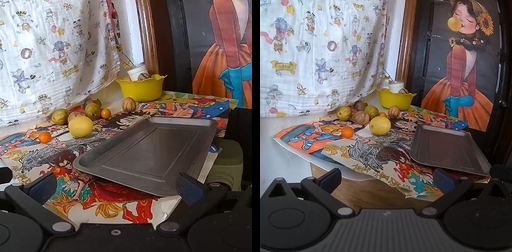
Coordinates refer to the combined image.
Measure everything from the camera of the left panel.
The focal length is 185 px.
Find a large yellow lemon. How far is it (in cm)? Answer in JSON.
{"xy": [81, 127], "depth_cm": 43.8}
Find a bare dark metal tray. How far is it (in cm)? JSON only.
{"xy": [151, 154], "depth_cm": 32.9}
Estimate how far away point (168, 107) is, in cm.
57.9
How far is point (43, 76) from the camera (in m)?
0.525
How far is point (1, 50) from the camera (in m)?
0.417
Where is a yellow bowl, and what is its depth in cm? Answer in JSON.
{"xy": [141, 89], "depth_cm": 70.2}
